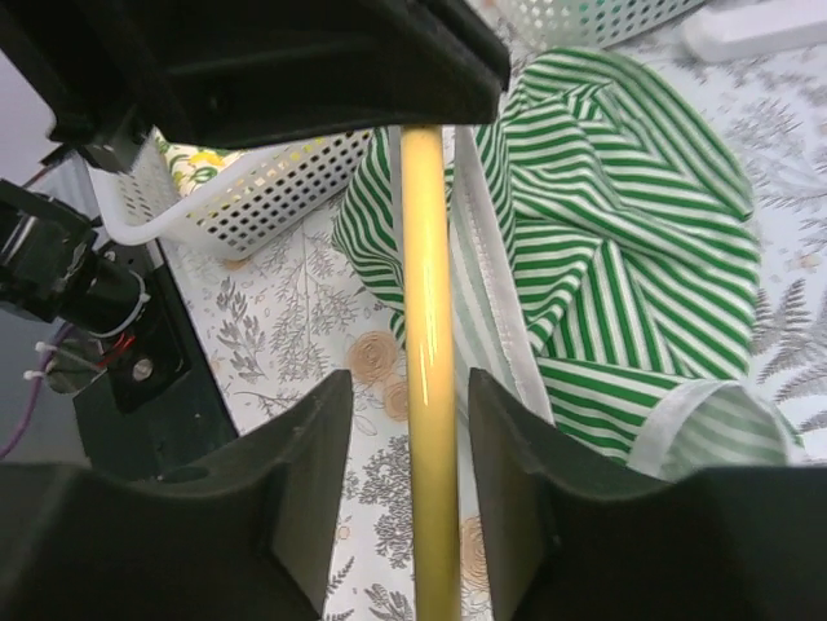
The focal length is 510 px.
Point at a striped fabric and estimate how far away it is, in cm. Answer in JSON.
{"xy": [615, 199], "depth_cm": 29.9}
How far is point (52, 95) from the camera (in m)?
0.111
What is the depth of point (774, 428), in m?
0.190
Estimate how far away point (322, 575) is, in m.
0.100
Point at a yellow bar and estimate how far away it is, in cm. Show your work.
Pixel: (429, 337)
Opposite edges: (407, 374), (452, 373)
Size in pixels = √((452 - 407)² + (374 - 373)²) = 45 px
Actual size ≈ 1.1 cm
Distance from the camera = focal length × actual size / size in pixels = 510 × 1.1 / 45 = 12.5 cm
